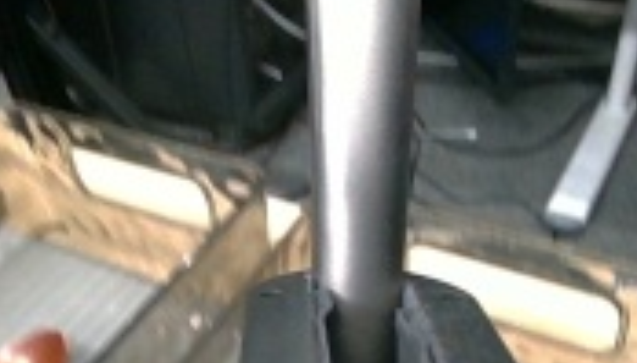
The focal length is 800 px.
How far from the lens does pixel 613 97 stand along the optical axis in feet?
5.19

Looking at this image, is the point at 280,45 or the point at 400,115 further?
the point at 280,45

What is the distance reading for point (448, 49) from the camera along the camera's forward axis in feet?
5.57

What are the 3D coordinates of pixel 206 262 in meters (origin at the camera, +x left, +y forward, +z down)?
(0.041, 0.291, 0.030)

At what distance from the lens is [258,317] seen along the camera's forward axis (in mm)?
90

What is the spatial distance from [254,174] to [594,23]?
1725 mm

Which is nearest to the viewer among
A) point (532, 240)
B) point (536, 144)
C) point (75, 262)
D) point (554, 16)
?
point (532, 240)

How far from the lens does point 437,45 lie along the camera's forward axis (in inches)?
69.07

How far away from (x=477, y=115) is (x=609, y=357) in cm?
141.8

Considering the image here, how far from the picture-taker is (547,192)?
1.48 meters

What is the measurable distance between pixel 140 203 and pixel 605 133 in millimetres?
1329

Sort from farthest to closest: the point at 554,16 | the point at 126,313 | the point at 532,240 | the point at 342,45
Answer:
the point at 554,16 > the point at 126,313 > the point at 532,240 > the point at 342,45

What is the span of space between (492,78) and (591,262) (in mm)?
1313

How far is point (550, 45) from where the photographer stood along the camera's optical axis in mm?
1826

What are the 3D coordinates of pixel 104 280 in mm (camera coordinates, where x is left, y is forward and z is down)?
(107, 387, 49)

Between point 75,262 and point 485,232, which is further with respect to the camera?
point 75,262

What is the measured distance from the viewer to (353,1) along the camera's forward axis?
0.09 metres

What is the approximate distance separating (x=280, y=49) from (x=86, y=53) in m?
0.38

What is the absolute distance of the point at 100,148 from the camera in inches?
14.49

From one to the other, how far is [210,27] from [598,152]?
741 mm

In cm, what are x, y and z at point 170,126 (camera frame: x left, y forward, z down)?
(30.2, 162.2, -10.8)

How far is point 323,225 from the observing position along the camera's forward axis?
9.4cm

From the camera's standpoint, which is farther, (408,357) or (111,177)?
(111,177)
